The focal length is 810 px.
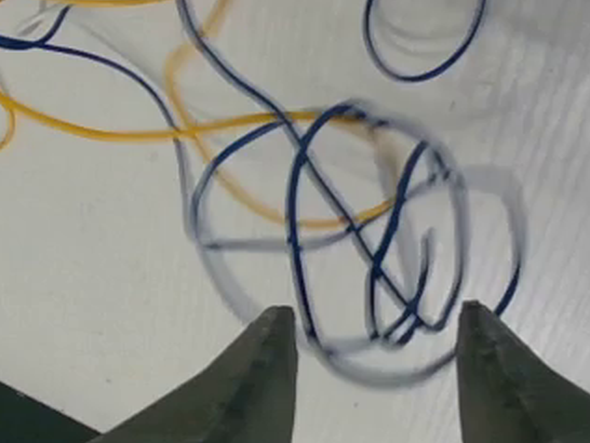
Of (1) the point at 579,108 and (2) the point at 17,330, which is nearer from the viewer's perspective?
(1) the point at 579,108

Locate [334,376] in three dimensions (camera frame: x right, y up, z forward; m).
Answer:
(0.015, -0.059, 0.308)

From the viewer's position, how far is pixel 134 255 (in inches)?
12.64

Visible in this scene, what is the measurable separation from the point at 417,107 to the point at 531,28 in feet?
0.136

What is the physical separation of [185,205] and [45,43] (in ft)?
0.237

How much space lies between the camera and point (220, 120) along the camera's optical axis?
0.875 ft

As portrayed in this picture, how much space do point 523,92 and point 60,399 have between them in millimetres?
285

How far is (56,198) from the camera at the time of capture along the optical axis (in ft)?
1.060

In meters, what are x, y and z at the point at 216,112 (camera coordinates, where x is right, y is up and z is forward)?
(-0.026, 0.036, 0.265)

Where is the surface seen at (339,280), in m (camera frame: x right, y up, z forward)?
(0.015, -0.020, 0.280)

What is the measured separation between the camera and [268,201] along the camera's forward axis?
0.906 feet

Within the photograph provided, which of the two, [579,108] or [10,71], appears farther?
[10,71]

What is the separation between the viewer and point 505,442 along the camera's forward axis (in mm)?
88

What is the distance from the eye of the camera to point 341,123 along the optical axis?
246mm

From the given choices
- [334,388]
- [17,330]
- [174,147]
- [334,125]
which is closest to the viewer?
[334,125]

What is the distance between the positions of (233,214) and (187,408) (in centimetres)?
19.2

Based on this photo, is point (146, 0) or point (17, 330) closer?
point (146, 0)

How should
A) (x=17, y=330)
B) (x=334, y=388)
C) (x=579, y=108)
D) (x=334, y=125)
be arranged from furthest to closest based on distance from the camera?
(x=17, y=330), (x=334, y=388), (x=334, y=125), (x=579, y=108)

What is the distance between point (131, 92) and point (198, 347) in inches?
4.39

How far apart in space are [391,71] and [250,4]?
4.7 cm

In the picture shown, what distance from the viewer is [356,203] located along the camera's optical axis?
0.259m

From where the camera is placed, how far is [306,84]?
9.63 inches

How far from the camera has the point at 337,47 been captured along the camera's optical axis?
233mm
